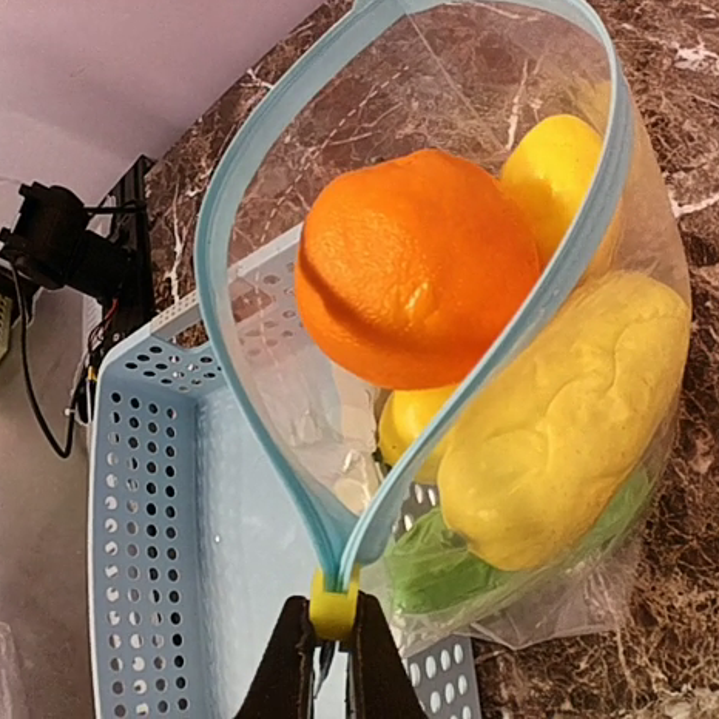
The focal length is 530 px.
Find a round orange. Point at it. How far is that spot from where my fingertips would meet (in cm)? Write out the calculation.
Where the fingertips would meet: at (331, 618), depth ≈ 9.4 cm
Round orange: at (417, 263), depth ≈ 12.9 cm
Forward = object depth - fingertip depth = 12.9 - 9.4 = 3.5 cm
Right of the fingertips ≈ 2.1 cm
Down from the fingertips ≈ -7.4 cm
Total distance = √(forward² + right² + down²) = √(3.5² + 2.1² + (-7.4)²) = 8.5 cm
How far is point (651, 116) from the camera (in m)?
0.25
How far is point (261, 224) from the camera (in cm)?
42.9
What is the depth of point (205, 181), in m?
0.52
